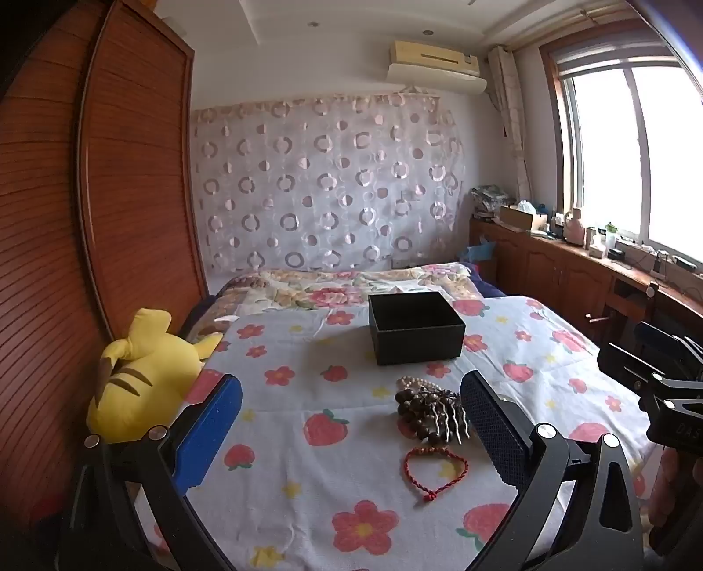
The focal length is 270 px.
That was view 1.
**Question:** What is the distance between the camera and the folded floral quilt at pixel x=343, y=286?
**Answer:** ~142.1 cm.

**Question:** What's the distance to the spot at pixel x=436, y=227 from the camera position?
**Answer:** ~221.5 cm.

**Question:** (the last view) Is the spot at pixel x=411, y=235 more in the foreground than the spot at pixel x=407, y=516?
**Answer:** Nope.

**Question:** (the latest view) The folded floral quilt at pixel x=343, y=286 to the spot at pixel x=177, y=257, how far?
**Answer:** ~84.6 cm.

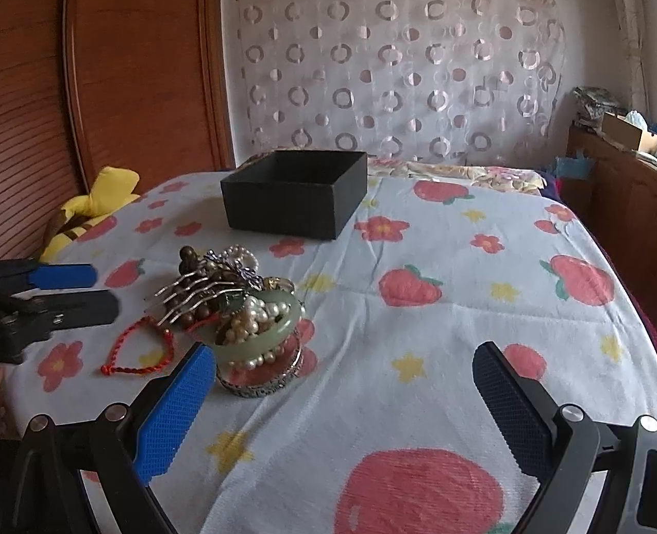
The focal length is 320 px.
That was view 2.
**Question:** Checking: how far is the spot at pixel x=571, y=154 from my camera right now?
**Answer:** ~154.4 cm.

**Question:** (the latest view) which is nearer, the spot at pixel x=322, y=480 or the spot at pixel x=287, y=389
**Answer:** The spot at pixel x=322, y=480.

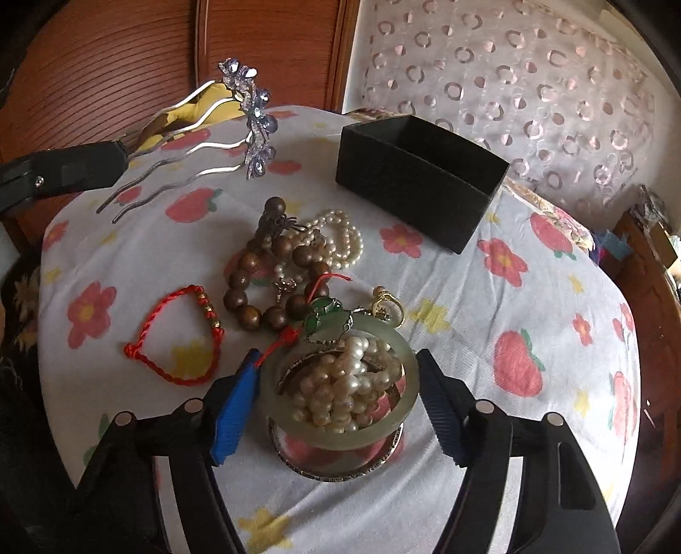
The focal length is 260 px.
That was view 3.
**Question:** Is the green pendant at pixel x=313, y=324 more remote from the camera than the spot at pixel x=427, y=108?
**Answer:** Nope.

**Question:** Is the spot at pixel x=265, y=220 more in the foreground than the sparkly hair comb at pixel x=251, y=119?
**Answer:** Nope.

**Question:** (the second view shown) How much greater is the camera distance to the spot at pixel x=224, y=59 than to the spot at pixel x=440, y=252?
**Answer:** ~166.7 cm.

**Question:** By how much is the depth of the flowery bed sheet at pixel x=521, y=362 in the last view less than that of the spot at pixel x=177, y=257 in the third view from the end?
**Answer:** 88.8 cm.

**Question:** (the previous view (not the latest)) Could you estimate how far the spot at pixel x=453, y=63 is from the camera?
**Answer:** ~160.0 cm.

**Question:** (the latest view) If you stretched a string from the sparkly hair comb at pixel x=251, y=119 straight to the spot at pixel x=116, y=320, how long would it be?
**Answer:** ~14.3 cm.

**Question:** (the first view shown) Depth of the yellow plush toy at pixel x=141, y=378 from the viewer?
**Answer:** ~46.1 cm.

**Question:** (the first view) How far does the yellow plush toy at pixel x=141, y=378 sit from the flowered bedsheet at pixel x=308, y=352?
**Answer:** ~42.8 cm.

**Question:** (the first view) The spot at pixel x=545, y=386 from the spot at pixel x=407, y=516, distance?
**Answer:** ~25.7 cm.

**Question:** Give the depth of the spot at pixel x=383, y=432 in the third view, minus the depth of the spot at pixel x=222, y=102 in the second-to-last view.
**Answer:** -198.1 cm.

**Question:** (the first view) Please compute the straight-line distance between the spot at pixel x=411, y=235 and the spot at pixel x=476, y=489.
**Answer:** ~221.3 cm.

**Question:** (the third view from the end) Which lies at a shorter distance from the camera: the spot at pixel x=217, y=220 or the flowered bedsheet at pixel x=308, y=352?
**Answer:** The flowered bedsheet at pixel x=308, y=352.

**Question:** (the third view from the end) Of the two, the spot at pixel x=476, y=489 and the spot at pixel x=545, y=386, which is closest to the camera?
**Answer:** The spot at pixel x=476, y=489.

